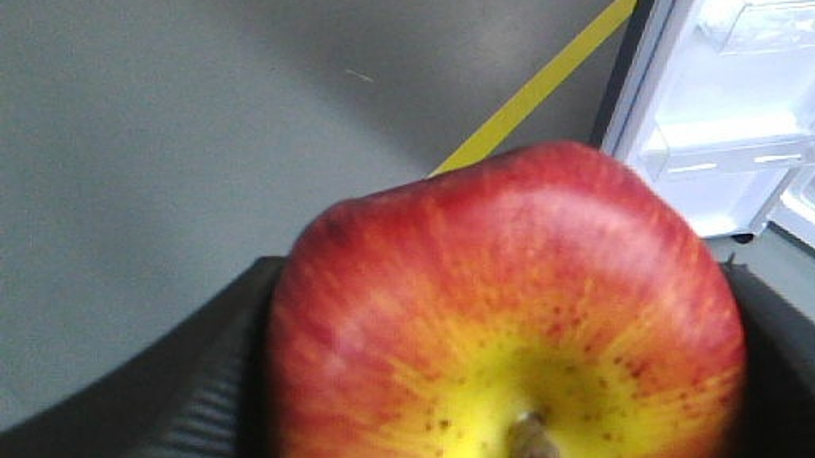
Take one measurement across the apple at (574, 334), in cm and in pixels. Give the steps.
True span: about 6.0 cm
Edges: (269, 334), (742, 334)
Span in the image = 742 - 269 = 473 px
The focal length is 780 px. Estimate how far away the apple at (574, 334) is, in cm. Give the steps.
Depth = focal length * true span / span in the image = 780 * 6.0 / 473 = 9.9 cm
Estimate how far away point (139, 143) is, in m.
1.508
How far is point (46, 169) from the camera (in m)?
1.456
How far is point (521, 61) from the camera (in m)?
1.733
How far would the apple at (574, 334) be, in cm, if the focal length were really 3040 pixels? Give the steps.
Depth = focal length * true span / span in the image = 3040 * 6.0 / 473 = 38.6 cm
